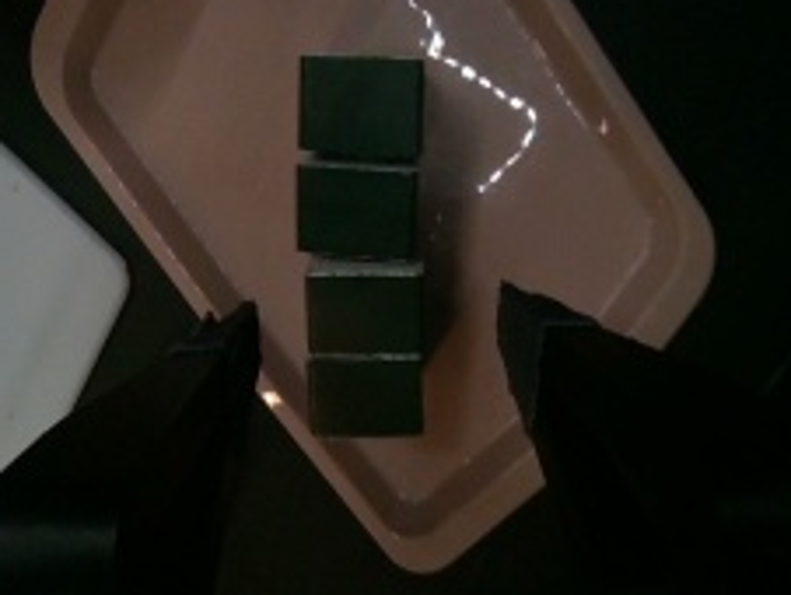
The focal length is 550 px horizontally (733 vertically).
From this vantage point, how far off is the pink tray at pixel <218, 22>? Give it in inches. 7.6in
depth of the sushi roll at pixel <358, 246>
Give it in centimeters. 16.3cm
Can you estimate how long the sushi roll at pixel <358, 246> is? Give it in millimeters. 34mm
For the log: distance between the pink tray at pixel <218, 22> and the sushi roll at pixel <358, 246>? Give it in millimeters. 83mm
